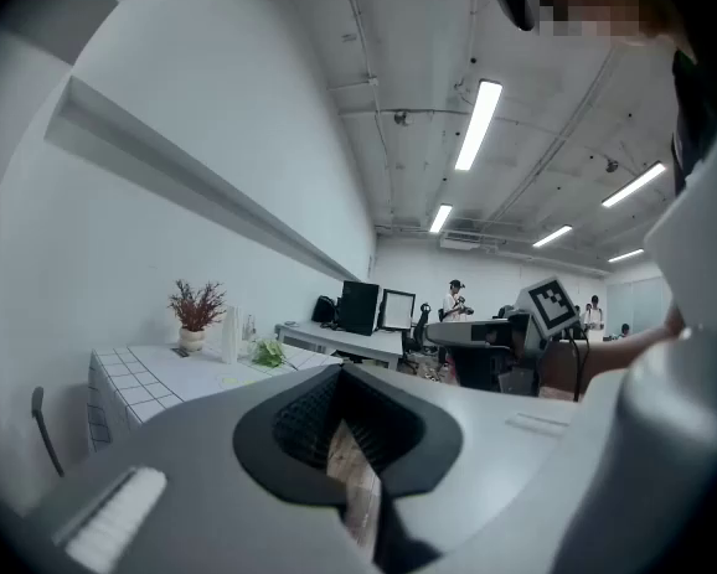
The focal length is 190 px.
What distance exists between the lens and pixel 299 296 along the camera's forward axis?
1.745 meters

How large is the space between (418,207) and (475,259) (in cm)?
222.9

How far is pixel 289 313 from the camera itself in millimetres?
1616

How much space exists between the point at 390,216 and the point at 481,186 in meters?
1.958

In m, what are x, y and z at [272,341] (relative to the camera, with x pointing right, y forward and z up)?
(-0.337, 0.684, -0.220)

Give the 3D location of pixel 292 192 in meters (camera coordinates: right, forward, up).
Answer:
(-0.442, 1.124, 0.637)

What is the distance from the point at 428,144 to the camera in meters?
2.139

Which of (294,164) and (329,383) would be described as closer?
(329,383)

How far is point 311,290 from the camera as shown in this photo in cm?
200.5

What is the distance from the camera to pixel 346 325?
177.2 cm

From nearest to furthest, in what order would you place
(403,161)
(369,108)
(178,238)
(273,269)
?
(178,238) → (273,269) → (369,108) → (403,161)

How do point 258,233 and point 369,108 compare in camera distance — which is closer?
point 258,233

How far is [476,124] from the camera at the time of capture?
128.7cm

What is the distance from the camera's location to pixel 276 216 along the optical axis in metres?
1.016

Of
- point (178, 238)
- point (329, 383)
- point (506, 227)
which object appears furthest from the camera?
point (506, 227)

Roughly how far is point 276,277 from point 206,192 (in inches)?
30.67

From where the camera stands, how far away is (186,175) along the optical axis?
537 millimetres

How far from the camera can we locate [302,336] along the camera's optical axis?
142.9 cm

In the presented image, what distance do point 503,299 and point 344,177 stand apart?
16.173 feet

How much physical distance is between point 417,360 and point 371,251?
2.581 metres

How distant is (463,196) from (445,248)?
68.73 inches

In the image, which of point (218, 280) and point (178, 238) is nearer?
point (178, 238)

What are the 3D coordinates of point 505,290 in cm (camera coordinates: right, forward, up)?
(393.1, 438.5, -14.3)
